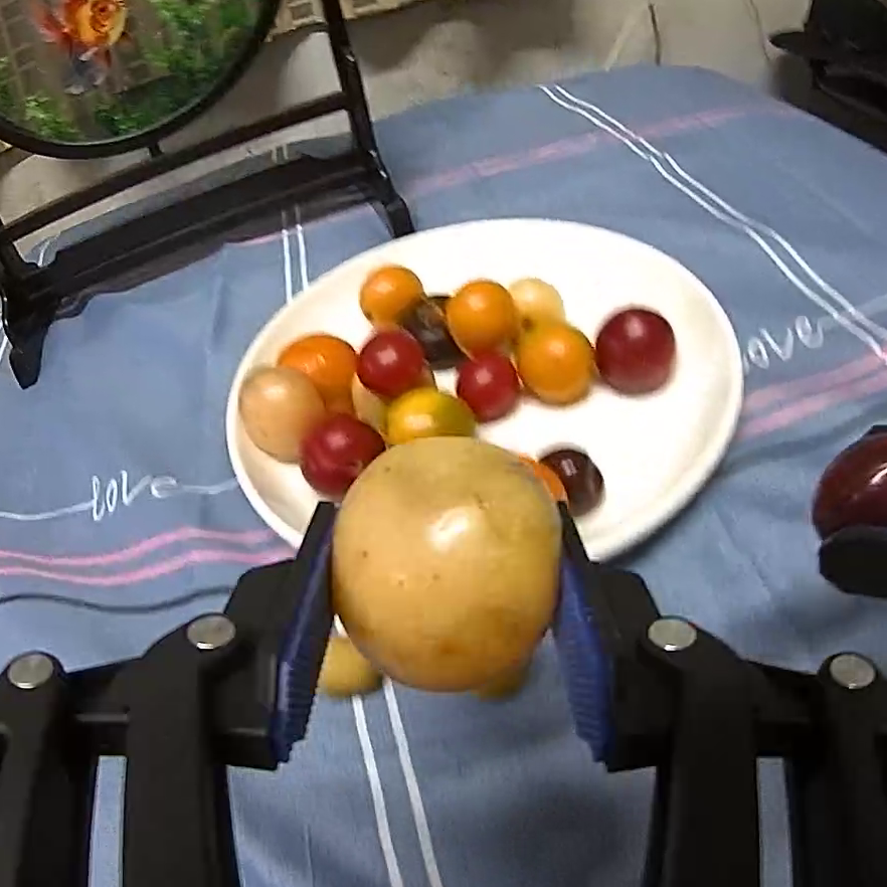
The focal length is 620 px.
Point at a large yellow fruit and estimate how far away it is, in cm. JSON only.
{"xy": [447, 539], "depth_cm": 9.2}
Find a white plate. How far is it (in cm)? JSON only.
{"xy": [659, 444], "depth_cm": 26.8}
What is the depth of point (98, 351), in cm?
42.6
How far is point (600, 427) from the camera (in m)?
0.284
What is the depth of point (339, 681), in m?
0.202
